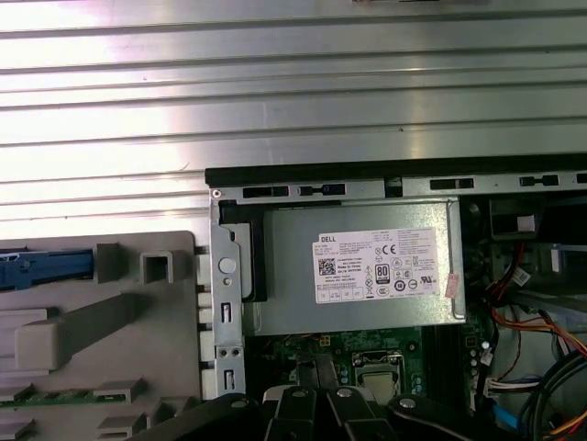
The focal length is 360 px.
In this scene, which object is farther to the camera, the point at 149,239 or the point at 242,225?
the point at 149,239

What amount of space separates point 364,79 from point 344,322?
277 millimetres

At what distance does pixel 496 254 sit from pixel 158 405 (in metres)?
0.37

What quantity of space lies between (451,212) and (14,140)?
0.43 metres

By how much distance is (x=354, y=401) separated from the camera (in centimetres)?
10.9

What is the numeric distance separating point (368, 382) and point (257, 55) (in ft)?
1.16

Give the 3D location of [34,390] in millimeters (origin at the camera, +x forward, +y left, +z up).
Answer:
(362, 262, -166)

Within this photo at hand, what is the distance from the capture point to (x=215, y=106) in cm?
38.4

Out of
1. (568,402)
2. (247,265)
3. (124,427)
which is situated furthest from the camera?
(568,402)

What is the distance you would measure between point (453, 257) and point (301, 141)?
0.21 meters

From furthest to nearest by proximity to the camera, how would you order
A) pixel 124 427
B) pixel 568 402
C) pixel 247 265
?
pixel 568 402, pixel 124 427, pixel 247 265

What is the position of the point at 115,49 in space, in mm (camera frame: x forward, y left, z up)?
(383, 191, 187)

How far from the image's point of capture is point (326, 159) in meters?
0.39

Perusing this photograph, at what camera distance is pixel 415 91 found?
39.0 cm

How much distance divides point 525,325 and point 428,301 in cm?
17.1

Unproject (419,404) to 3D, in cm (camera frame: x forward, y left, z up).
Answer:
(10.6, -3.7, -5.3)

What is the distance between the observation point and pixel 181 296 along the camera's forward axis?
1.218ft

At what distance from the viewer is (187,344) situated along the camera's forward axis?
369 millimetres

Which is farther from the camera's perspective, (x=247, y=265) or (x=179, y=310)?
(x=179, y=310)

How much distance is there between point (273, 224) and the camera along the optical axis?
0.728ft

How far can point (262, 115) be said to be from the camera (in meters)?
0.39

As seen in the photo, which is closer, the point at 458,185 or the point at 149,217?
the point at 458,185

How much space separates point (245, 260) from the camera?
209 millimetres
